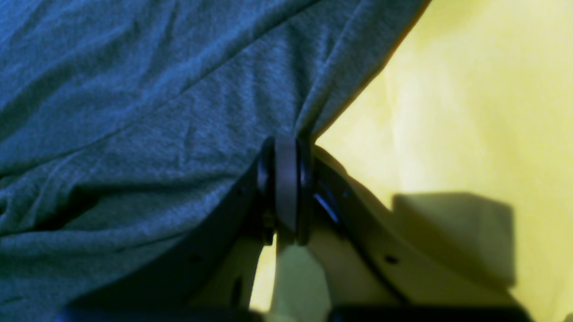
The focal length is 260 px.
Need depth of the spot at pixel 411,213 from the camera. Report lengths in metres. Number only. 0.103
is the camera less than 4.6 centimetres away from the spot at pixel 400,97 No
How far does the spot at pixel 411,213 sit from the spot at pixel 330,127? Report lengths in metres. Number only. 0.049
